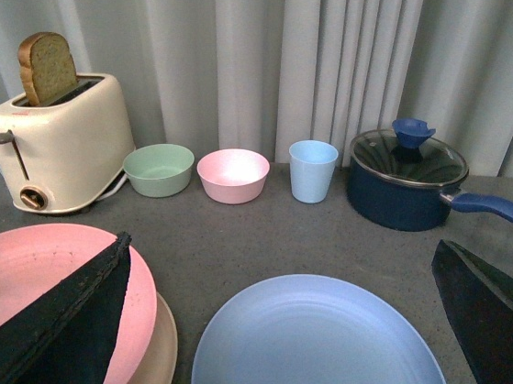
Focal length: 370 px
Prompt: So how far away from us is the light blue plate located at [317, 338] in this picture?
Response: Around 14.8 inches.

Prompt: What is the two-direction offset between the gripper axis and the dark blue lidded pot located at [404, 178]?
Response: Shift 7.9 inches right and 7.4 inches down.

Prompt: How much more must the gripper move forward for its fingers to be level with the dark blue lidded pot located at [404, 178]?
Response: 13.6 inches along the approach axis.

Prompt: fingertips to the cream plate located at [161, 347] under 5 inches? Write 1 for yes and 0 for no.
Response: 0

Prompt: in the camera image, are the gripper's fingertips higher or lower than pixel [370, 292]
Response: In the camera image, the gripper's fingertips appear higher than pixel [370, 292].

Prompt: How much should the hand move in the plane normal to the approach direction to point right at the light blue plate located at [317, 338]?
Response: You'd move 2.4 inches right and 10.7 inches down.

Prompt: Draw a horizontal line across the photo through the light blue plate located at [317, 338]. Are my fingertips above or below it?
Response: The fingertips appear above the light blue plate located at [317, 338] in the photo.

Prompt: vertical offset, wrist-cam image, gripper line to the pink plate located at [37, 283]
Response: Jog 9.6 inches down.

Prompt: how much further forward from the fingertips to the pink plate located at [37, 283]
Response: The pink plate located at [37, 283]: 8.2 inches.

